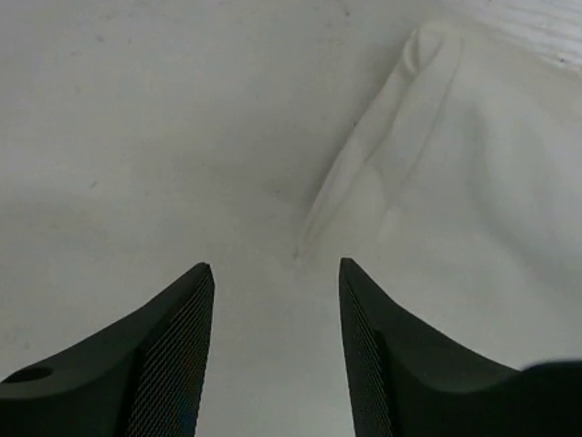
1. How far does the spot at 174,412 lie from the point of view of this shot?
About 10.7 centimetres
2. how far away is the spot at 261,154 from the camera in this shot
About 22.4 centimetres
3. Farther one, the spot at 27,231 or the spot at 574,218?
The spot at 27,231
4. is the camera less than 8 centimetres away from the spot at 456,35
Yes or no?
No
